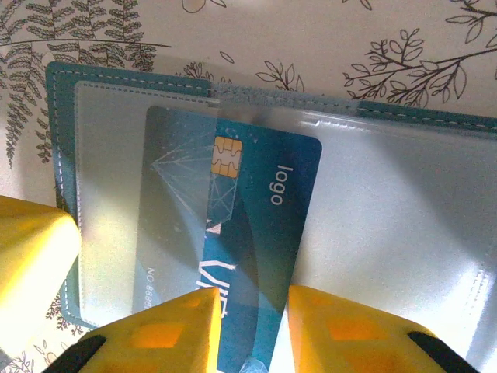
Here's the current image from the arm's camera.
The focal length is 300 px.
left or right of the gripper, the card holder located at (66,101)? left
aligned with the credit card located at (265,193) within 2 inches? Return a boolean. true
The credit card located at (265,193): how far in front of the fingers, along the direction the hand points in inches? 0.5
How much does the wrist need to advance for the fingertips to be even with the card holder located at (66,101) in inches? 1.8
